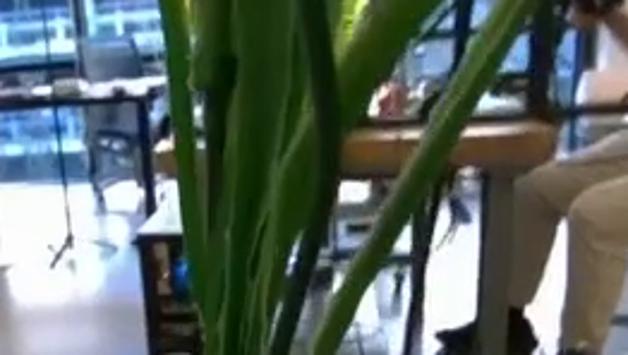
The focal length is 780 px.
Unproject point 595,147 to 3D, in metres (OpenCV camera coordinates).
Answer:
(0.712, -0.068, 2.226)

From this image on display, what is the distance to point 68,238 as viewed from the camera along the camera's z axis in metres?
3.728

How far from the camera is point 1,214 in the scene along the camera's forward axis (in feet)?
12.551

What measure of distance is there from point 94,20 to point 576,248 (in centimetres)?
295.9

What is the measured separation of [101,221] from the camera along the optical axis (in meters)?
4.022

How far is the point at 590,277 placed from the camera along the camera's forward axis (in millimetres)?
2112

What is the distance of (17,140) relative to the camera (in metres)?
3.981

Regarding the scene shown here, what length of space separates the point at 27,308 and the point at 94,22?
1837mm

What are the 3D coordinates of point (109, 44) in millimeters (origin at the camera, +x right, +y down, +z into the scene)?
(-1120, -730, 4204)

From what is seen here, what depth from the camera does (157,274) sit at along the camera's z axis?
2.276 meters

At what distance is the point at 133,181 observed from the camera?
407.8 centimetres

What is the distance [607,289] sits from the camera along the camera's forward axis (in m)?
2.113

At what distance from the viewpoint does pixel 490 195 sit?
1.812m

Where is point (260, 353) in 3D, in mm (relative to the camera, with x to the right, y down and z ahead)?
(-6, 20, 87)
